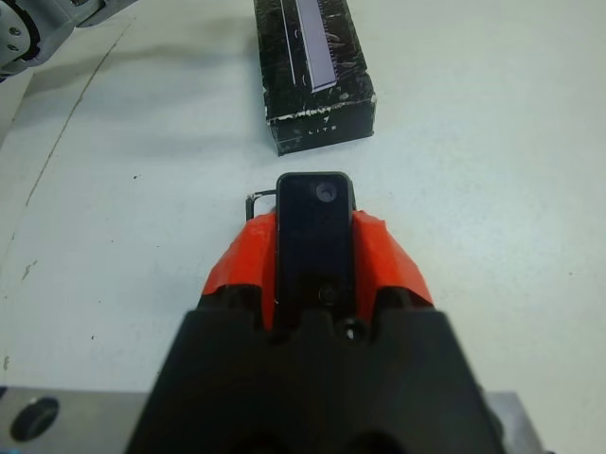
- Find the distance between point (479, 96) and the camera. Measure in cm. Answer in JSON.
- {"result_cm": 15.3}
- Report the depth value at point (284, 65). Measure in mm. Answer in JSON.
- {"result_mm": 146}
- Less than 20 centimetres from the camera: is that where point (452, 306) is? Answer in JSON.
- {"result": true}
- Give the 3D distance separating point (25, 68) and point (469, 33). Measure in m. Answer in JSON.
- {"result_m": 0.280}
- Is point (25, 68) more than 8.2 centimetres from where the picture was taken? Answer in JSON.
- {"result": true}
